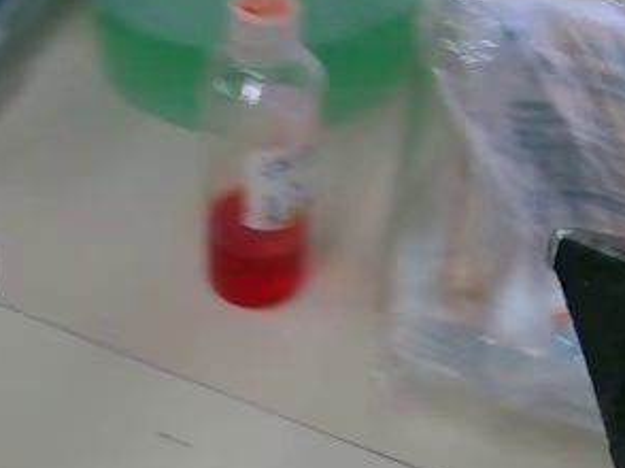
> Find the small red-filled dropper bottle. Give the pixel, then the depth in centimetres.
(258, 158), 25.9cm
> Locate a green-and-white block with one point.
green-and-white block not visible
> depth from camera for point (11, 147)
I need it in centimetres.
36.4
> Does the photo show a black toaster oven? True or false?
false
